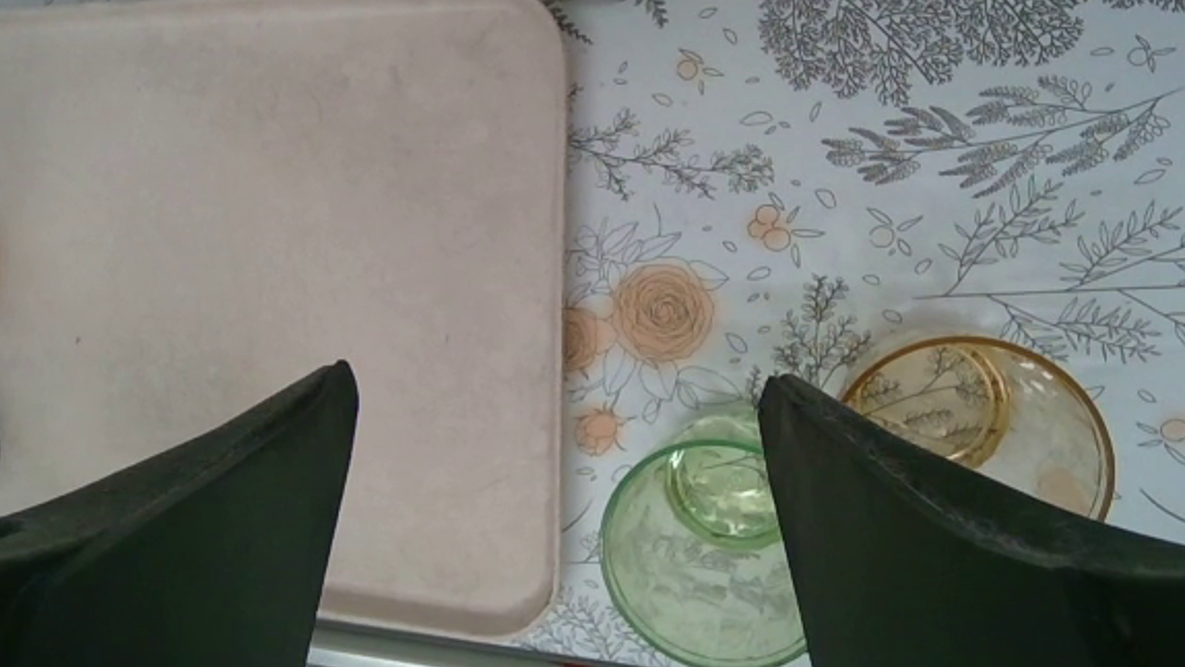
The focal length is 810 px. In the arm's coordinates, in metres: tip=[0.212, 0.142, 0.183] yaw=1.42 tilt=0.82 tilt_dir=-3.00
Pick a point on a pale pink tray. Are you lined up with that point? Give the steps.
Pale pink tray: pixel (234, 195)
Where the gripper would land, going straight down: (697, 297)
Offset right in the image ≈ -0.205 m
Offset up in the image ≈ 0.040 m
Image right, in the arm's axes = (cos(yaw), sin(yaw)) = (cos(1.42), sin(1.42)) = (0.150, 0.989)
Image up, in the arm's axes = (-sin(yaw), cos(yaw)) = (-0.989, 0.150)
Move = offset right × image right + offset up × image up = -0.205 × (0.150, 0.989) + 0.040 × (-0.989, 0.150) = (-0.070, -0.197) m
Target = tip + move = (0.212, 0.142) + (-0.070, -0.197) = (0.142, -0.055) m
Distance to move = √((-0.070)² + (-0.197)²) = 0.209 m
Lined up (within 0.02 m)? 0.209 ≥ 0.02, so no
